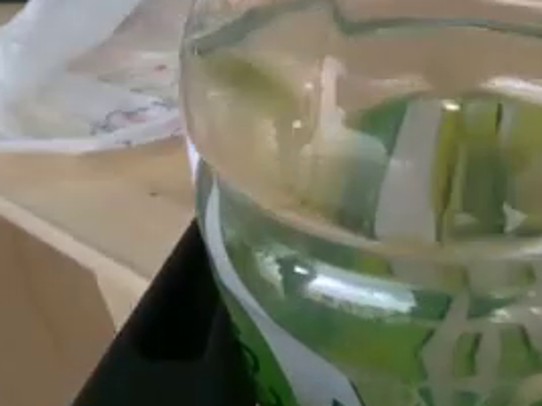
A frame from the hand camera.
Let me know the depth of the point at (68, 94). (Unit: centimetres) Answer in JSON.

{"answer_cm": 58.6}

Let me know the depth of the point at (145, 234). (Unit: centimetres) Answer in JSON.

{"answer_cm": 41.5}

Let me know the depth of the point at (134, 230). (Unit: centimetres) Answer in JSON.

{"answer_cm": 41.9}

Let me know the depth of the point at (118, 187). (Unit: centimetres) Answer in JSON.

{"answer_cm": 46.8}

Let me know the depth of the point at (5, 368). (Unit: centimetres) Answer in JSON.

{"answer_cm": 130.7}

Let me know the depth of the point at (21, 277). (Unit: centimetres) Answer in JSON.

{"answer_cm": 127.9}

